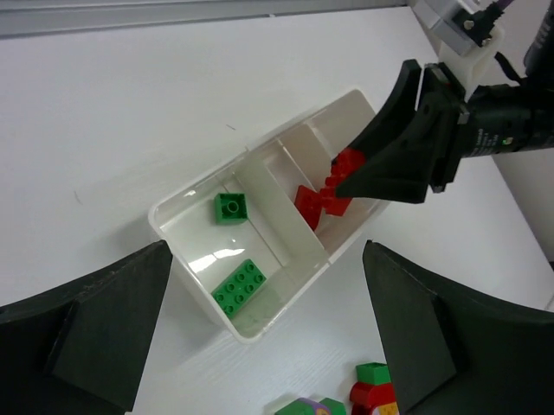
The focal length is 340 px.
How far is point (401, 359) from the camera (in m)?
0.10
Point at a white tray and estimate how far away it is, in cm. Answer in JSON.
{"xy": [293, 156], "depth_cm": 45.7}
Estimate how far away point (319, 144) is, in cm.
41.1
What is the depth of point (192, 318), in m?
0.35
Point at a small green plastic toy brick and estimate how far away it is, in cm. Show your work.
Position in the image: (243, 283)
Edge pixels: (228, 277), (248, 297)
Apparent size = √((248 − 228)² + (297 − 277)²) = 28 px
Real size ≈ 3.2 cm
Distance = focal length × real size / apparent size = 340 × 3.2 / 28 = 38.9 cm
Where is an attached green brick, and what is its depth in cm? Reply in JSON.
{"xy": [374, 373], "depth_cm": 40.3}
